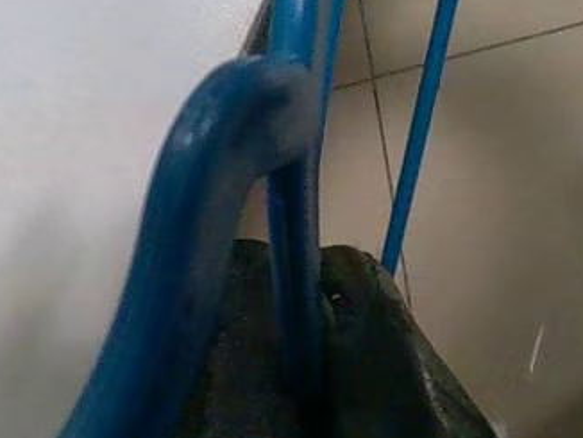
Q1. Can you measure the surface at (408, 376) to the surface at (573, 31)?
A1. 83.5cm

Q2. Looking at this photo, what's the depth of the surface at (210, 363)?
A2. 6.5cm

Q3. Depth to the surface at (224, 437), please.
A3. 6.0cm

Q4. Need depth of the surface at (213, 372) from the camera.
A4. 6.4cm

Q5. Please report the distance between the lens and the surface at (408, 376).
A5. 6.7cm

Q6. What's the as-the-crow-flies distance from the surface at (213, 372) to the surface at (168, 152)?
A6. 2.1cm

